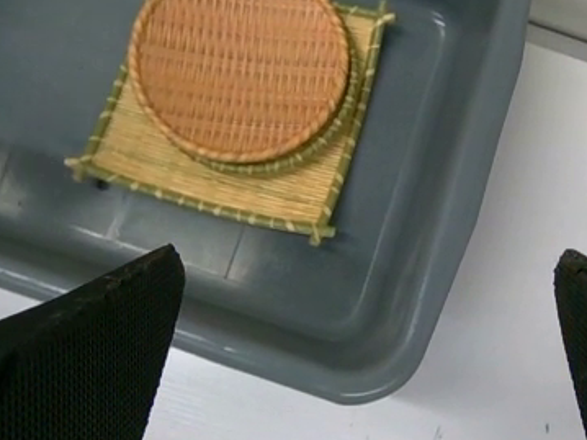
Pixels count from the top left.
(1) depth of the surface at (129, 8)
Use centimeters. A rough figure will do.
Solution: 59 cm.
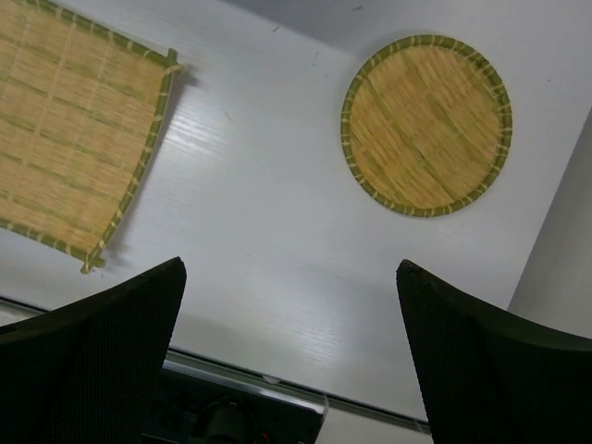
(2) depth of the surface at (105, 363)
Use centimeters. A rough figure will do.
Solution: 9 cm.
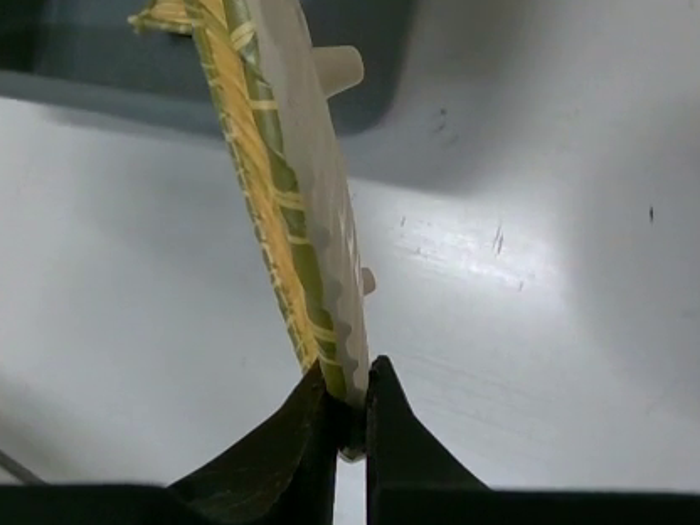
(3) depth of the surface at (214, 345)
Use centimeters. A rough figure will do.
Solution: 54 cm.
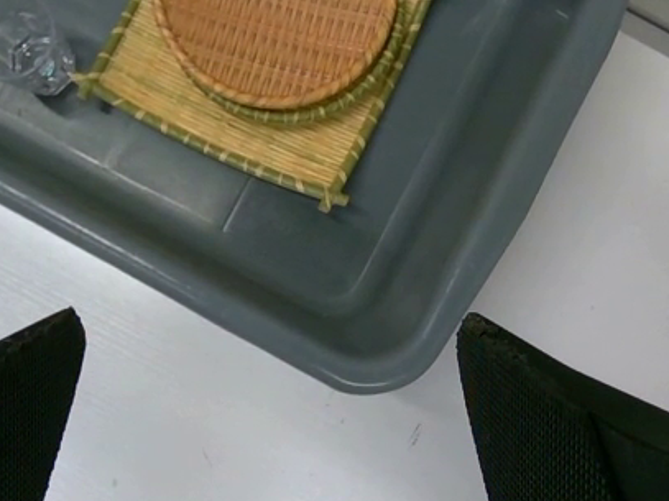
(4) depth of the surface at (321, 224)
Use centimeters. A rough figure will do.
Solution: 50 cm.
